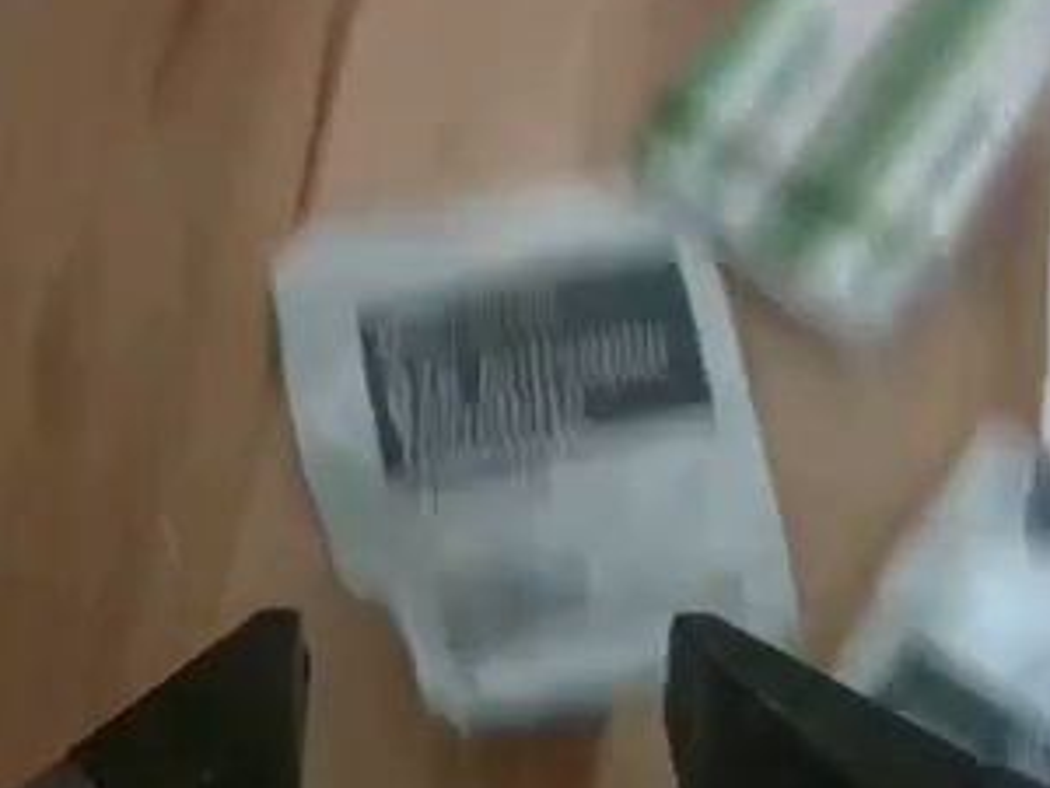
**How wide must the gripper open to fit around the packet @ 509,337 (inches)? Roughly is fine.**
Looks like 2 inches.

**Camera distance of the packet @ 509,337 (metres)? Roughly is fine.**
It's roughly 0.13 metres from the lens.

